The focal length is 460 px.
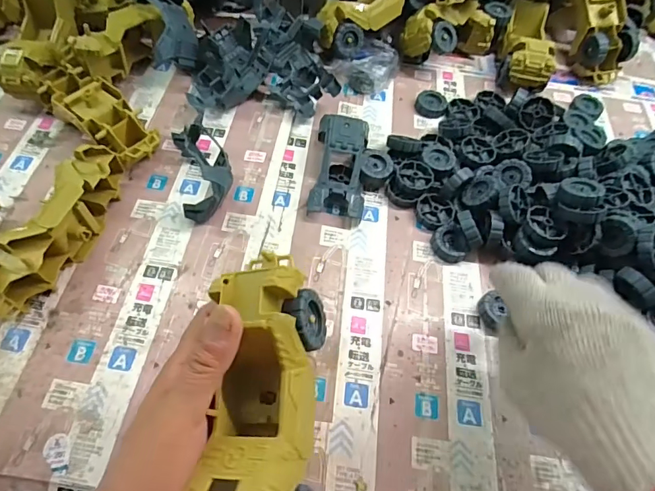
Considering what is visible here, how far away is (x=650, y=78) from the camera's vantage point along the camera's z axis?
0.671 metres

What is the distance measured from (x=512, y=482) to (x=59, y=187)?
0.459m

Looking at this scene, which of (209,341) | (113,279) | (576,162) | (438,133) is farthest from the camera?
(438,133)

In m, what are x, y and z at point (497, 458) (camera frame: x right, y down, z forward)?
(0.136, 0.171, 0.376)

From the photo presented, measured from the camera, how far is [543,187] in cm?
47.7

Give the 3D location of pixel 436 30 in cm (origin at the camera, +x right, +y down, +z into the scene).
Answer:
(13.6, -26.9, 57.8)

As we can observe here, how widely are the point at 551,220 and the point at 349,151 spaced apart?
0.210m

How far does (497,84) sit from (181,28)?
0.410 m

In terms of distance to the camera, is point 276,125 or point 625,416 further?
point 276,125

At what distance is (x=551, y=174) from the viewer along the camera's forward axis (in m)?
0.499

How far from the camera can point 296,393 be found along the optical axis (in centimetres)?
26.1

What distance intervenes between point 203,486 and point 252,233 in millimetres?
265

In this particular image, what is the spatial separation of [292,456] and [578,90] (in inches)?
24.47

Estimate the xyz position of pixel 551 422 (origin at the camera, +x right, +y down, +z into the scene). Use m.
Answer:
(0.136, 0.107, 0.287)

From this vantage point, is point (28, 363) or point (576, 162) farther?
point (576, 162)

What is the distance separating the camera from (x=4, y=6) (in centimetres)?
52.6

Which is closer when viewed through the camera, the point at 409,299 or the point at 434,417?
the point at 434,417

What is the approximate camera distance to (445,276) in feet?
1.514

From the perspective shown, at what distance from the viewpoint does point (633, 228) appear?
42.6 cm

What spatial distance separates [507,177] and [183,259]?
348mm

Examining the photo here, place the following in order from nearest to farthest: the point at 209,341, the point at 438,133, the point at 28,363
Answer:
the point at 209,341 → the point at 28,363 → the point at 438,133

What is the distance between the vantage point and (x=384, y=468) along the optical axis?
0.360m

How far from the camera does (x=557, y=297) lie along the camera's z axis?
310 mm
